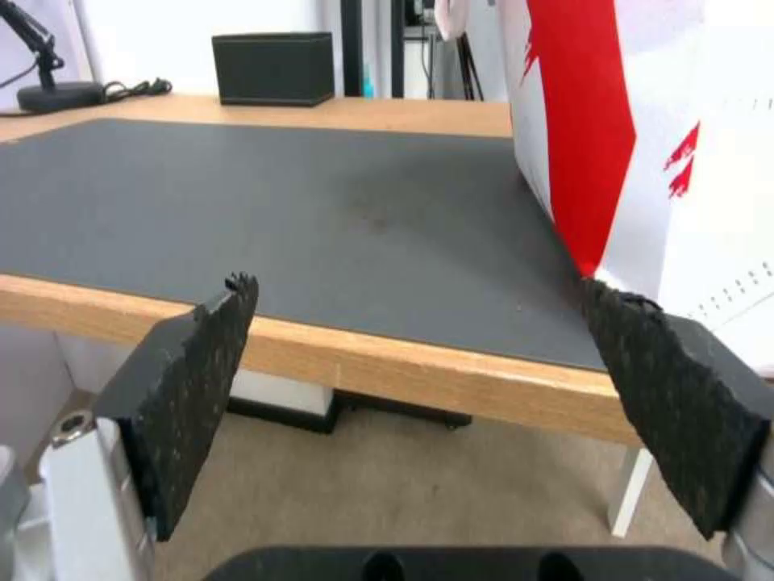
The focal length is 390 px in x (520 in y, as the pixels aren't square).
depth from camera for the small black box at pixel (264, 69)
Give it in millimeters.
742 millimeters
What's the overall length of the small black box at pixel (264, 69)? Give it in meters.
0.223 meters
